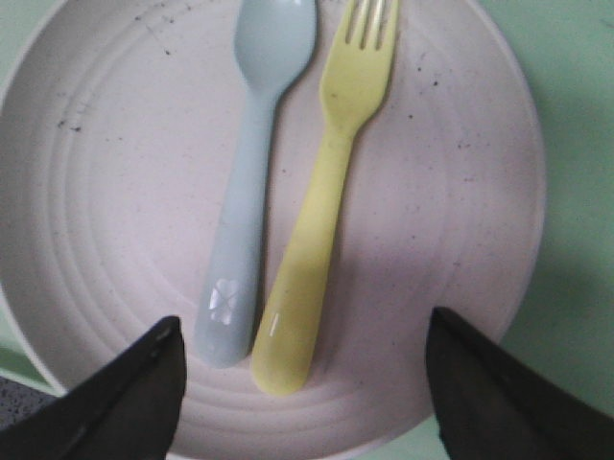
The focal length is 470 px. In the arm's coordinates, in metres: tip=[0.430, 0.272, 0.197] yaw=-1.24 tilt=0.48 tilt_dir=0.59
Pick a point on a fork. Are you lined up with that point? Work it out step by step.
Fork: at (357, 71)
Spot straight below the gripper: (337, 319)
Gap right in the image ≈ 0.012 m
Gap up in the image ≈ 0.095 m
Image right, in the arm's axes = (cos(yaw), sin(yaw)) = (cos(-1.24), sin(-1.24)) = (0.325, -0.946)
Image up, in the arm's axes = (-sin(yaw), cos(yaw)) = (0.946, 0.325)
Move = gap right * image right + gap up * image up = 0.012 * (0.325, -0.946) + 0.095 * (0.946, 0.325) = (0.094, 0.020) m
Target = tip + move = (0.430, 0.272) + (0.094, 0.020) = (0.524, 0.292) m
Length of the move = sqrt(0.094^2 + 0.020^2) = 0.096 m
Lined up (within 0.02 m)? 0.096 >= 0.02, so no
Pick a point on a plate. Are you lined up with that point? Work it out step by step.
Plate: at (122, 107)
Spot straight below the gripper: (337, 319)
Gap right in the image ≈ -0.083 m
Gap up in the image ≈ 0.087 m
Image right, in the arm's axes = (cos(yaw), sin(yaw)) = (cos(-1.24), sin(-1.24)) = (0.325, -0.946)
Image up, in the arm's axes = (-sin(yaw), cos(yaw)) = (0.946, 0.325)
Move = gap right * image right + gap up * image up = -0.083 * (0.325, -0.946) + 0.087 * (0.946, 0.325) = (0.055, 0.107) m
Target = tip + move = (0.430, 0.272) + (0.055, 0.107) = (0.485, 0.379) m
Length of the move = sqrt(0.055^2 + 0.107^2) = 0.120 m
Lined up (within 0.02 m)? 0.120 >= 0.02, so no
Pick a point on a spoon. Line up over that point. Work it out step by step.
Spoon: at (275, 29)
Spot straight below the gripper: (337, 319)
Gap right in the image ≈ -0.019 m
Gap up in the image ≈ 0.112 m
Image right, in the arm's axes = (cos(yaw), sin(yaw)) = (cos(-1.24), sin(-1.24)) = (0.325, -0.946)
Image up, in the arm's axes = (-sin(yaw), cos(yaw)) = (0.946, 0.325)
Move = gap right * image right + gap up * image up = -0.019 * (0.325, -0.946) + 0.112 * (0.946, 0.325) = (0.100, 0.054) m
Target = tip + move = (0.430, 0.272) + (0.100, 0.054) = (0.530, 0.326) m
Length of the move = sqrt(0.100^2 + 0.054^2) = 0.114 m
Already lined up (within 0.02 m)? 0.114 >= 0.02, so no
